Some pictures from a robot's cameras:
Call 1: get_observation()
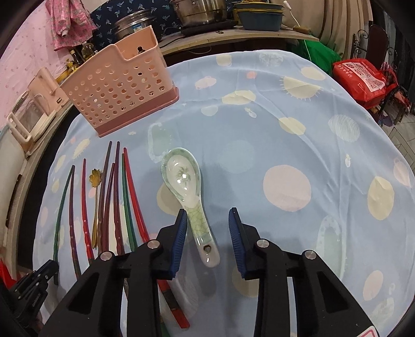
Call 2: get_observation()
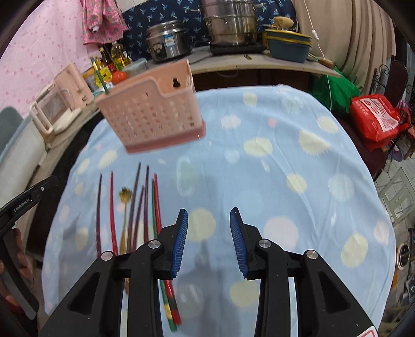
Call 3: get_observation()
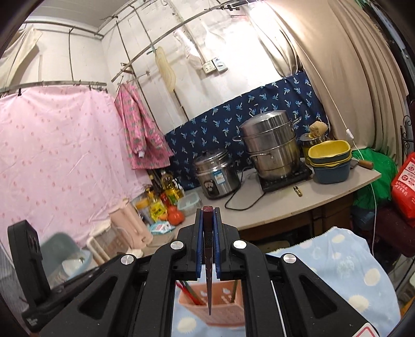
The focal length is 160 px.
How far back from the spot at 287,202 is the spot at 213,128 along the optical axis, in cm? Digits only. 47.6
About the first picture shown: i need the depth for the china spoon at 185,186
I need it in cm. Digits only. 14.7
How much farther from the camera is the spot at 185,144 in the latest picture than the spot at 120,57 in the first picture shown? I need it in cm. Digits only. 104.7
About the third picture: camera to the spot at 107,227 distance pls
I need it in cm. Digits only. 56.6
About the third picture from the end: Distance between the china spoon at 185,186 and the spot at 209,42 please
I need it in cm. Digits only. 58.2
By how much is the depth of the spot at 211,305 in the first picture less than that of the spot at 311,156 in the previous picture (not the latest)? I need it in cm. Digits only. 13.2
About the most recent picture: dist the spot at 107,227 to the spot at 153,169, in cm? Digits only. 73.9
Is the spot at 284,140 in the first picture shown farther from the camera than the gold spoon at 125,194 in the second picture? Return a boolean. False
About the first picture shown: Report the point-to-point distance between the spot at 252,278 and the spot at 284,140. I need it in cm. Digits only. 14.1
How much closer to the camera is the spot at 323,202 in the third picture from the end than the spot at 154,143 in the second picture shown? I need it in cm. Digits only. 19.3
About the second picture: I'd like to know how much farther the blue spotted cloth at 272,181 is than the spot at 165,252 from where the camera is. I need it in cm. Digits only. 14.4
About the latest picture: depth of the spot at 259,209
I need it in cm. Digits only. 69.0
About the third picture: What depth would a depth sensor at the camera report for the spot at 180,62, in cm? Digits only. 107.6
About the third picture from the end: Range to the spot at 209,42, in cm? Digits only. 44.4
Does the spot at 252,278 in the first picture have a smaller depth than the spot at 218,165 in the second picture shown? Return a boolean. True
